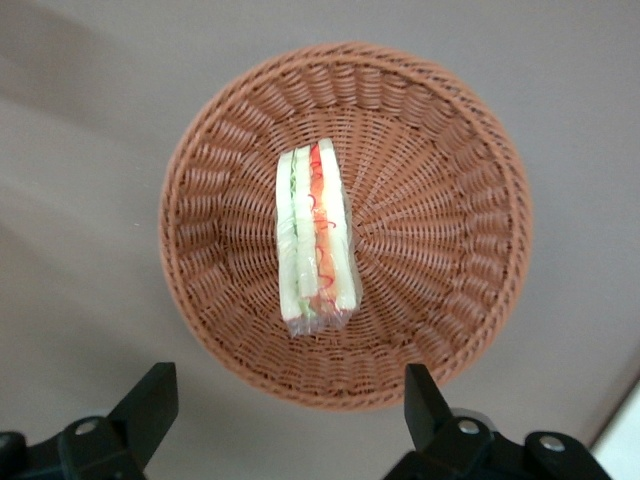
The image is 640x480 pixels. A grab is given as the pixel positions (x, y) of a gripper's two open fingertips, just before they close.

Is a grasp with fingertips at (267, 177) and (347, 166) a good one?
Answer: No

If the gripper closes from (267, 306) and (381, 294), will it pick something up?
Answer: Yes

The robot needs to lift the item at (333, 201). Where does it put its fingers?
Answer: [[262, 237], [363, 218]]

